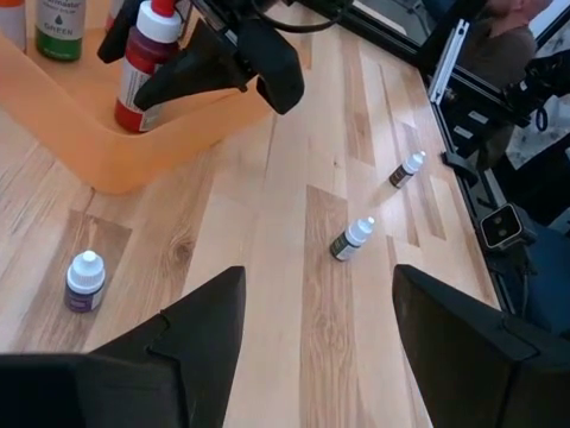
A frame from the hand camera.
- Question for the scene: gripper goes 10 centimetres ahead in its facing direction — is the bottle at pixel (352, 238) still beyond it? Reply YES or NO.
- YES
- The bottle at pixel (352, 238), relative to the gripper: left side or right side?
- right
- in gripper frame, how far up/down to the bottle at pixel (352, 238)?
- down: 7.0 centimetres
